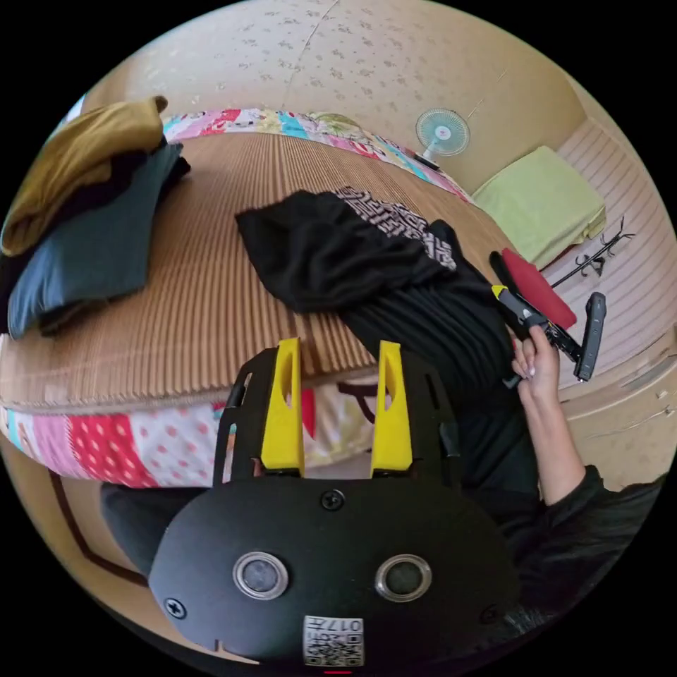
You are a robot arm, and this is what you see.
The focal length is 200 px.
Any idea how far the spot at pixel (486, 409) is from the spot at pixel (235, 336)? In millimeters, please. Format: JSON -> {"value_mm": 606}
Any idea how far the spot at pixel (344, 361) is from the spot at pixel (233, 190)? In millimeters, please. Format: JSON -> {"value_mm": 396}
Any idea how far the spot at pixel (405, 336) is from the spot at pixel (450, 307)? In millimeters, please. Format: JSON -> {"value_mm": 133}
What distance separates the spot at pixel (450, 307) from the camera? In millimeters, please. Format: JSON -> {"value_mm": 328}
Nearer to camera: the spot at pixel (233, 190), or the spot at pixel (486, 409)? Format: JSON -> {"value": "spot at pixel (233, 190)"}
closer to camera: the spot at pixel (484, 219) or the spot at pixel (344, 361)? Format: JSON -> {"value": "spot at pixel (344, 361)"}
Need the closer of the spot at pixel (405, 336) and the spot at pixel (235, 336) to the camera. Format: JSON -> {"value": "spot at pixel (235, 336)"}
